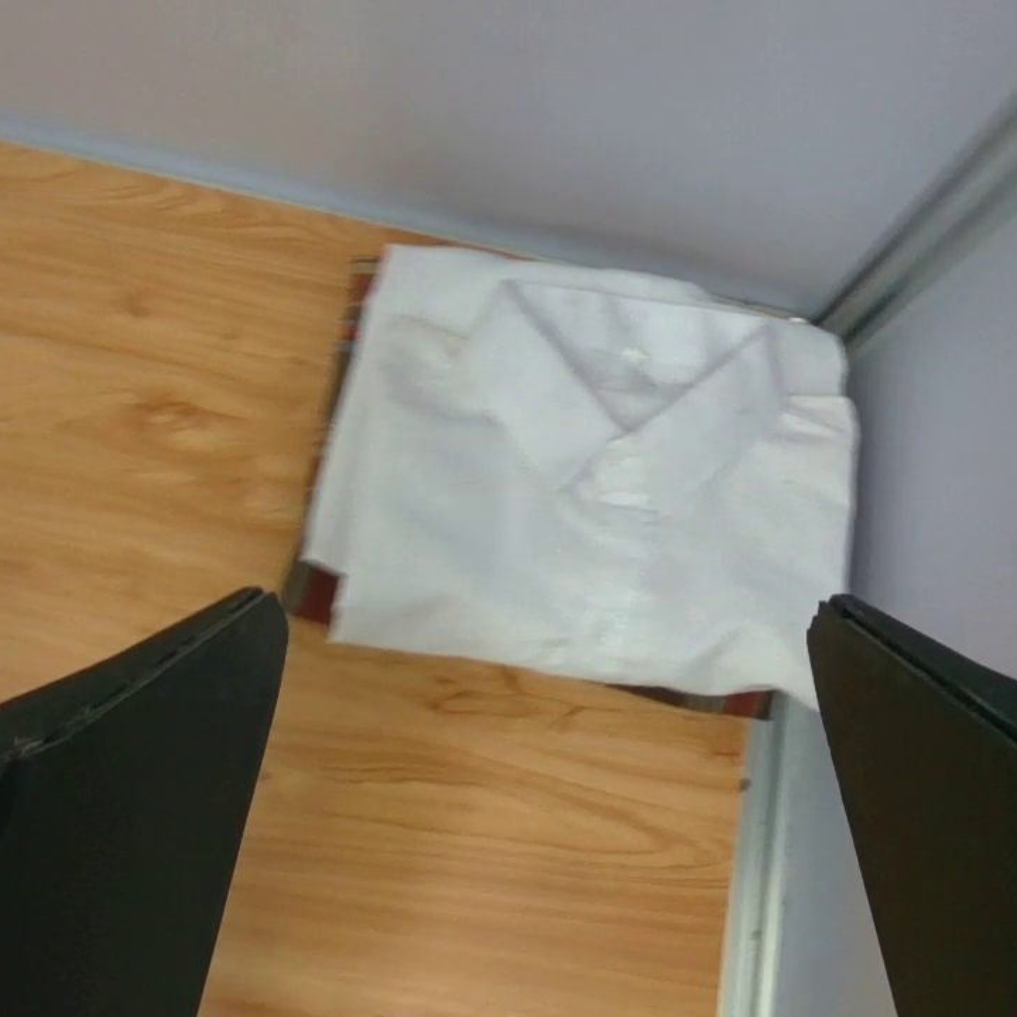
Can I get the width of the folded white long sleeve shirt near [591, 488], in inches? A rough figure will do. 12 in
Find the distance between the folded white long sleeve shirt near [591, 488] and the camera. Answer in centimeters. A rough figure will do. 50 cm
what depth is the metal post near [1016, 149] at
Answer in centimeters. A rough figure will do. 42 cm
